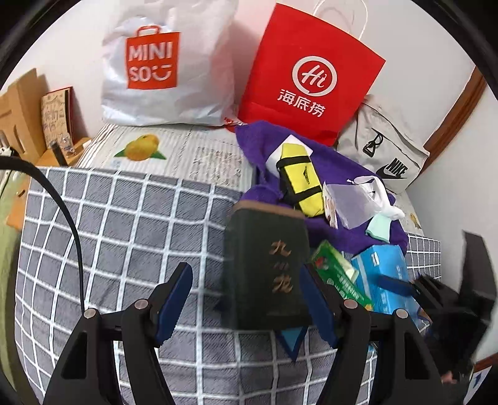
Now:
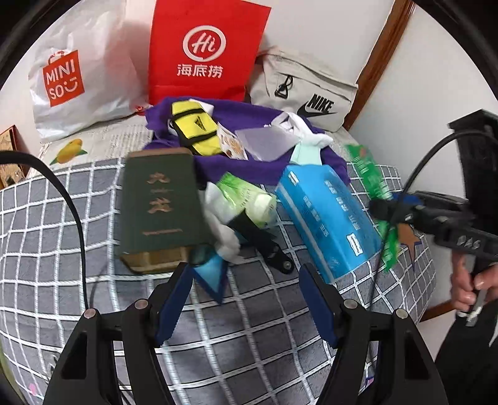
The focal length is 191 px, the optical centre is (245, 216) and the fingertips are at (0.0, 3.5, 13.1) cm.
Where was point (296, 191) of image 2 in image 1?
[373, 271]
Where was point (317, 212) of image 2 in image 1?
[386, 296]
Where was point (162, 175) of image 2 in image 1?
[284, 244]
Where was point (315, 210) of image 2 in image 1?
[384, 294]
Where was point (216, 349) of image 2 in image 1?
[278, 396]
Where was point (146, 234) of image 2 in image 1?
[267, 315]
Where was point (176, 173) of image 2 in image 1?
[295, 244]
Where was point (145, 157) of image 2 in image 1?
[264, 213]
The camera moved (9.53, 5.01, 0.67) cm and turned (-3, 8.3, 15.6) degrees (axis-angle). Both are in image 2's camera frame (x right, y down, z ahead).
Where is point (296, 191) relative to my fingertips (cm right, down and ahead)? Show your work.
Same point in image 1: (373, 271)
Lens distortion: too large to triangulate
Depth: about 23.8 cm
Right of the camera: about 6.5 cm
Down from the camera: about -3.2 cm
Offset = (right, down, depth) - fingertips = (6.5, -3.2, 23.8) - (0.0, 3.5, 13.1) = (6.5, -6.7, 10.7) cm
If I closed now, would that point be between the fingertips? no
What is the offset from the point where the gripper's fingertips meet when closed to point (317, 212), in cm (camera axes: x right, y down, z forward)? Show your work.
Same point in image 1: (386, 296)
Lens distortion: too large to triangulate
Depth: about 21.1 cm
Right of the camera: about 8.4 cm
Down from the camera: about -0.5 cm
Offset = (right, down, depth) - fingertips = (8.4, -0.5, 21.1) - (0.0, 3.5, 13.1) = (8.4, -4.0, 8.0) cm
If I closed now, would that point be between the fingertips? no
